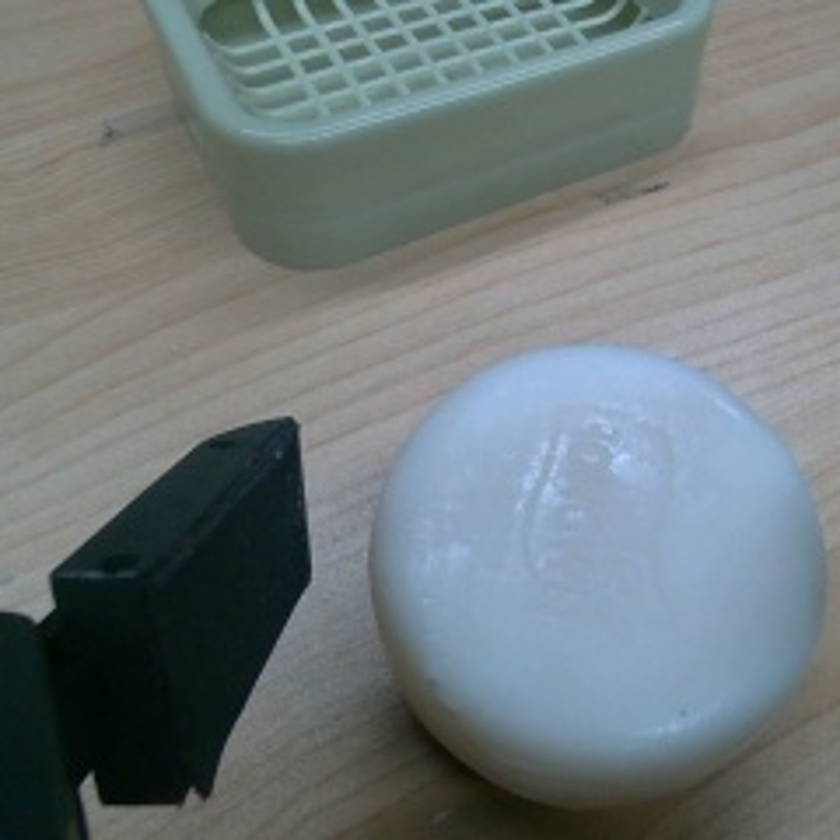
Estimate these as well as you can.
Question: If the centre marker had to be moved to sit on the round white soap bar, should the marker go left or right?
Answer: right

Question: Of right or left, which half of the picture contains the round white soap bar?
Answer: right

